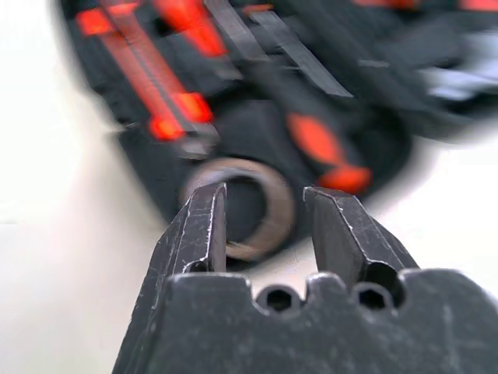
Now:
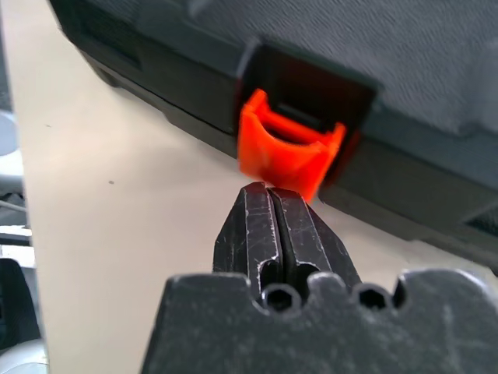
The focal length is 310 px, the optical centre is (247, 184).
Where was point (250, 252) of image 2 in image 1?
on the gripper
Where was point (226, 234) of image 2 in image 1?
on the gripper
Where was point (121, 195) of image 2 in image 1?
out of view
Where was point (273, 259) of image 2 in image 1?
on the gripper
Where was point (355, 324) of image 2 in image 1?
on the gripper
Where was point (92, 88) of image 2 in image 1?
out of view
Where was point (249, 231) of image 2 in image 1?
on the gripper
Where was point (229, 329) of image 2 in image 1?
on the gripper
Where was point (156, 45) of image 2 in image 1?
out of view
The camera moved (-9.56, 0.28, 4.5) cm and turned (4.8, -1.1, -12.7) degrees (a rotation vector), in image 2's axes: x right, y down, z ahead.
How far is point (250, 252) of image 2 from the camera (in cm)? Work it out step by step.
Match in image 1: it moves with the camera, so can't triangulate
Estimated depth ≈ 6.2 cm
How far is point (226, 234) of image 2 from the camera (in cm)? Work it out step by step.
Match in image 1: it moves with the camera, so can't triangulate
Estimated depth ≈ 7.2 cm
